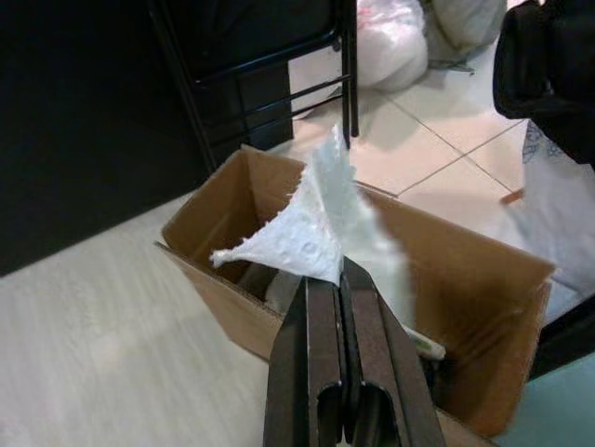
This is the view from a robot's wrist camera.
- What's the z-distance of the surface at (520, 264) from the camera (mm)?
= 436
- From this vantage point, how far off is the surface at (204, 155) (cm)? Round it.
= 86
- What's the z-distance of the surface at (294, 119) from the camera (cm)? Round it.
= 120
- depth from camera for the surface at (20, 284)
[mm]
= 935
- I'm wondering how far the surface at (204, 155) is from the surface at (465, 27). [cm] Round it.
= 89
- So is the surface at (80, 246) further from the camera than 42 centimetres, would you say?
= yes
